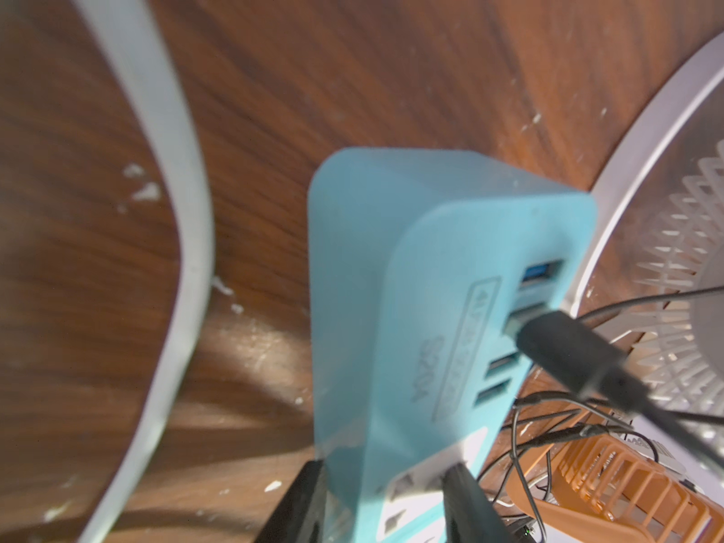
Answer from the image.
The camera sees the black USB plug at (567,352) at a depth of 5.9 cm.
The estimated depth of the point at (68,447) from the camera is 6.5 cm.
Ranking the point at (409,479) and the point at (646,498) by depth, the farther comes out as the point at (646,498).
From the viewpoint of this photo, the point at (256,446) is 9.2 cm away.
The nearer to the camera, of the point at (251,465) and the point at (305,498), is the point at (305,498).
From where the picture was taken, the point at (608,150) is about 11.2 cm away.
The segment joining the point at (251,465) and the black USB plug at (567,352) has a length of 9.3 cm.
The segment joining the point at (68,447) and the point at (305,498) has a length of 5.0 cm.
